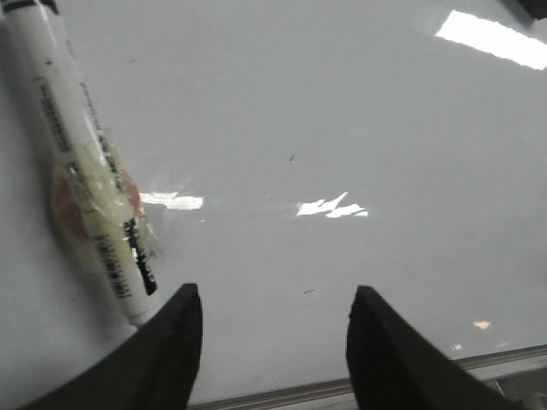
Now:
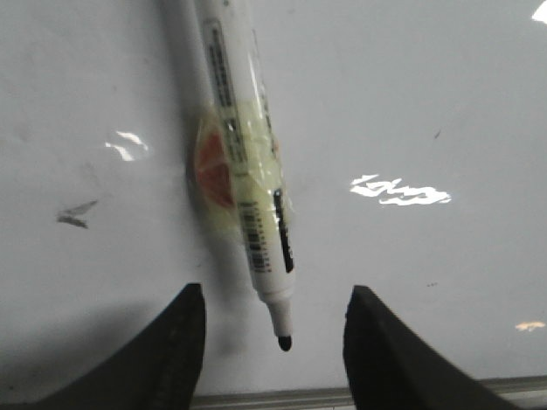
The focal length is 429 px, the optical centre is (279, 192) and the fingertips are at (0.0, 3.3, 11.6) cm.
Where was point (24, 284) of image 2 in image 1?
out of view
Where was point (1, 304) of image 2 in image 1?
out of view
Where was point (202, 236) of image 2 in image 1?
[71, 271]
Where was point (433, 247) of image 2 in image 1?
[305, 256]
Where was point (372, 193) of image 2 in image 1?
[239, 214]
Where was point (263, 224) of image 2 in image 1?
[117, 253]
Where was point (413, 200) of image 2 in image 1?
[279, 216]
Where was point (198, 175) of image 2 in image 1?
[56, 215]
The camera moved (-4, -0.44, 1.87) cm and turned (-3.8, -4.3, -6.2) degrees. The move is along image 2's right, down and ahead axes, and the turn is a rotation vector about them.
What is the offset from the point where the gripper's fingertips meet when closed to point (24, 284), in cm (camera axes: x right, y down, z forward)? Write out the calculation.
In image 1: out of view, so can't triangulate
Depth ≈ 12.2 cm
Right of the camera ≈ -7.1 cm
Down from the camera ≈ 2.6 cm
From the fingertips = (right, down, depth) − fingertips = (-7.1, 2.6, 12.2) − (0.0, 3.3, 11.6) = (-7.1, -0.7, 0.6) cm
Between the fingers? no
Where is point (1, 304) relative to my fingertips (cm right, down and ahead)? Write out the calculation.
In image 1: out of view, so can't triangulate
Depth ≈ 12.0 cm
Right of the camera = (x − centre x) × depth ÷ focal length = (1 − 279) × 12.0 ÷ 429 = -7.8 cm
Down from the camera = (y − centre y) × depth ÷ focal length = (304 − 192) × 12.0 ÷ 429 = 3.1 cm
From the fingertips = (right, down, depth) − fingertips = (-7.8, 3.1, 12.0) − (0.0, 3.3, 11.6) = (-7.8, -0.2, 0.4) cm
Between the fingers? no
